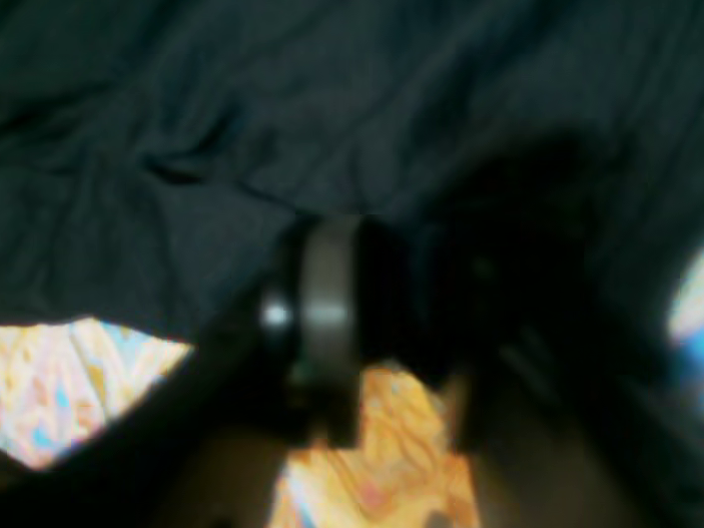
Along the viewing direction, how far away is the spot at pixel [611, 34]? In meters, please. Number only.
0.099

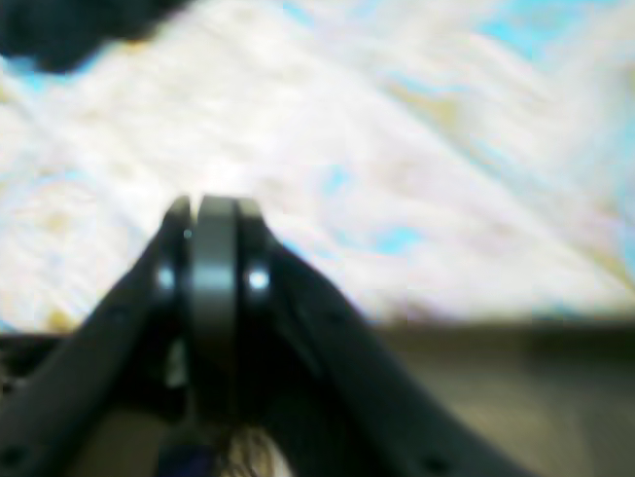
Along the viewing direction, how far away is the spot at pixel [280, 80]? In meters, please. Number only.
0.200

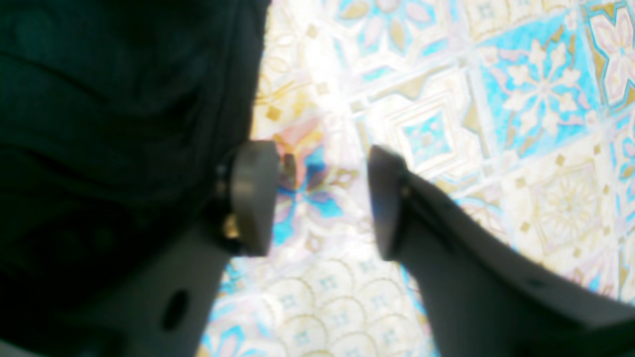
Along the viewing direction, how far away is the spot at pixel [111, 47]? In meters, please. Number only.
0.131

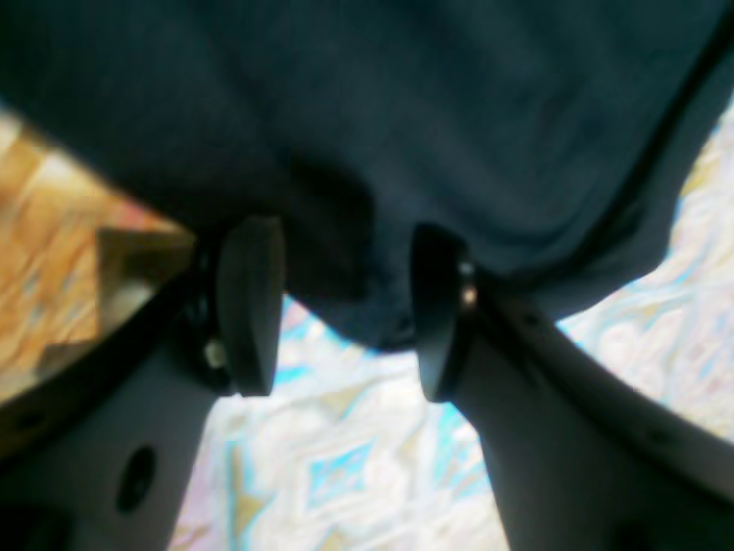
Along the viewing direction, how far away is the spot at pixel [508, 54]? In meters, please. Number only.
0.150

